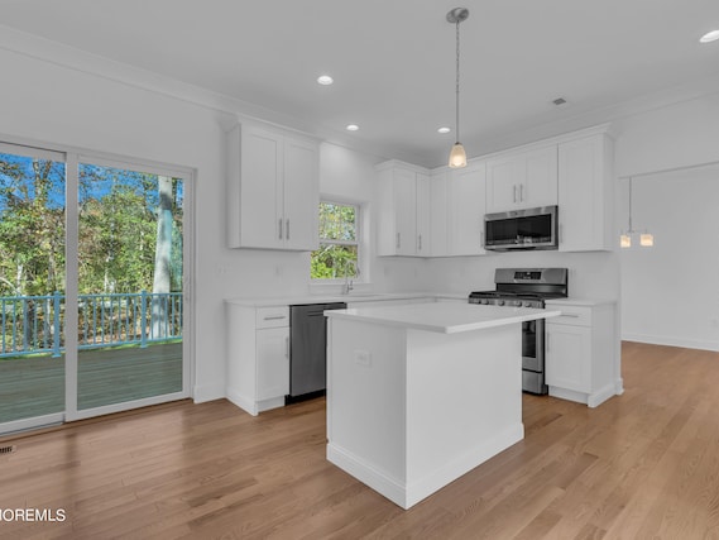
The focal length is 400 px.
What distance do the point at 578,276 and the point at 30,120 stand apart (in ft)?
16.6

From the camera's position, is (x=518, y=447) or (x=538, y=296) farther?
(x=538, y=296)

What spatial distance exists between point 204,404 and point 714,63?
5.05 m

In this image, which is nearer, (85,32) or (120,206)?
(85,32)

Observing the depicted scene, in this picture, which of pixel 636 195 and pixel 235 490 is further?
pixel 636 195

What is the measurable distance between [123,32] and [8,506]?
2.94m

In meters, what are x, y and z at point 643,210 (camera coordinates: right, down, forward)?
(4.64, -0.97, 6.74)

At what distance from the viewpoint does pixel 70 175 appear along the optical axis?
120 inches

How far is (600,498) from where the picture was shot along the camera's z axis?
7.01 ft

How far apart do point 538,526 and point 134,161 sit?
149 inches

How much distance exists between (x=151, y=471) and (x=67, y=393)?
1.27 metres

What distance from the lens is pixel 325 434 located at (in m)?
2.90

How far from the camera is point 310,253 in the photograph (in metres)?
4.50

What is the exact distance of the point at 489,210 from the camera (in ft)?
15.5

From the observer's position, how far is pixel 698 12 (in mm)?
2579

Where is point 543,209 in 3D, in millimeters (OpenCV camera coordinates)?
(1902, -629, 4218)

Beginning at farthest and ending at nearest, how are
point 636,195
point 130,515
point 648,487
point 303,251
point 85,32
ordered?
point 636,195, point 303,251, point 85,32, point 648,487, point 130,515

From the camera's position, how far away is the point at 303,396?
12.2 ft

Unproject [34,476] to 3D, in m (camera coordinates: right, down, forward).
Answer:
(-1.88, 1.19, 2.24)

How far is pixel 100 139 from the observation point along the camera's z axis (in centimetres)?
309

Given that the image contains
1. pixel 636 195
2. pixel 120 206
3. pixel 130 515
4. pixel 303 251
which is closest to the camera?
pixel 130 515

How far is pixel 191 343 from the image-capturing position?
3.63 m

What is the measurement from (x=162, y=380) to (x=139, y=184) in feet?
5.79
